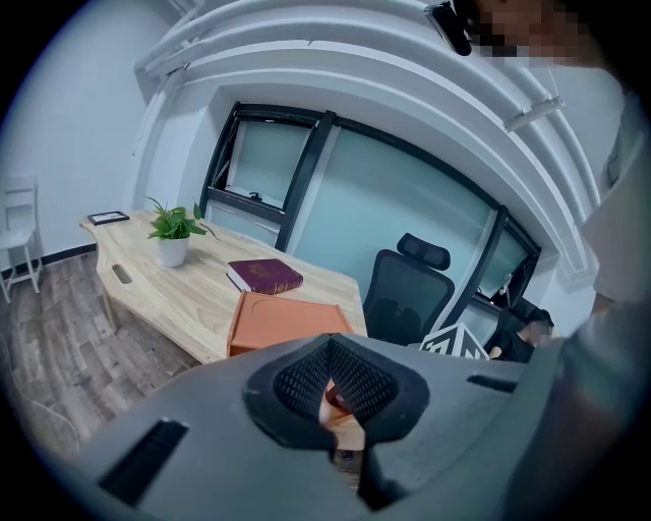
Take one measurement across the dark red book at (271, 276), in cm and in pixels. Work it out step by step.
Physical span ≈ 25.5 cm
Edges: (228, 276), (302, 276)
Apparent span = 302 - 228 = 74 px
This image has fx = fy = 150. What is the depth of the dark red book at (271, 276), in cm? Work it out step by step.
Distance = focal length * physical span / apparent span = 150 * 25.5 / 74 = 51.7 cm
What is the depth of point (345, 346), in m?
0.09
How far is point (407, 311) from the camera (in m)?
0.83
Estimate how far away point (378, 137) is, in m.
0.94
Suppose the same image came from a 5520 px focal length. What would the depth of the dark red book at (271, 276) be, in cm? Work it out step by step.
Distance = focal length * physical span / apparent span = 5520 * 25.5 / 74 = 1902.2 cm
